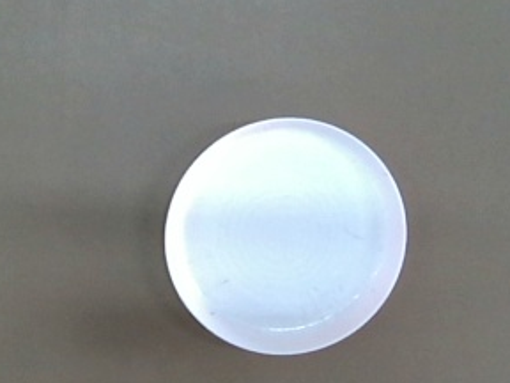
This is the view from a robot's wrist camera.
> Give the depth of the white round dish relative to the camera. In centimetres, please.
About 53.3 cm
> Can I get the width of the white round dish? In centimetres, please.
About 18.4 cm
